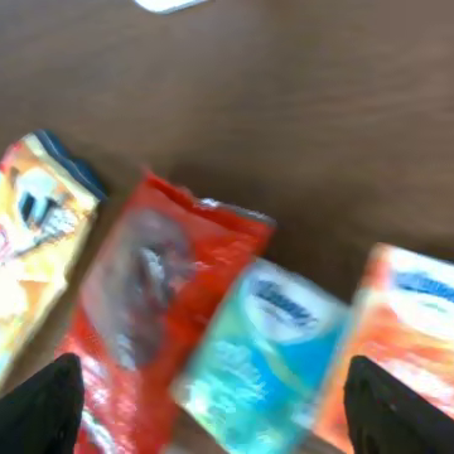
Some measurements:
If a divider were set up midway between the teal pack at (260,347) and the orange pack at (443,341), which compartment would the orange pack at (443,341) end up in, from the camera's view: left or right?
right

In an unmirrored copy of the camera image, which side of the orange pack at (443,341) would the teal pack at (260,347) appear on: right or left?
left

